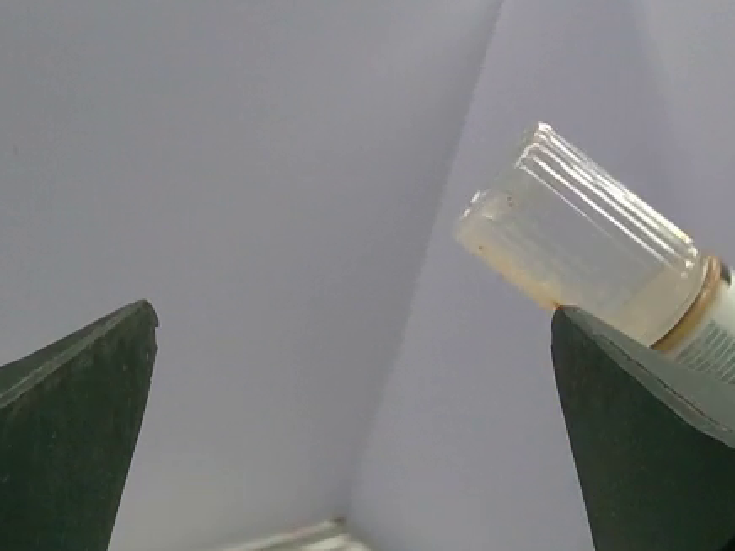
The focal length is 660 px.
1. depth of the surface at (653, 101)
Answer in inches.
30.1 inches
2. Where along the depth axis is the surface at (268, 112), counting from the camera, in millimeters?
710 millimeters
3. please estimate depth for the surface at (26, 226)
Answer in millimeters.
580 millimeters
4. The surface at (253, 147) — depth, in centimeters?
71.5 centimeters
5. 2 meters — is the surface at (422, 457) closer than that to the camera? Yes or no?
Yes
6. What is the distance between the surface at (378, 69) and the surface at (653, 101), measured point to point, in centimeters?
33.2 centimeters
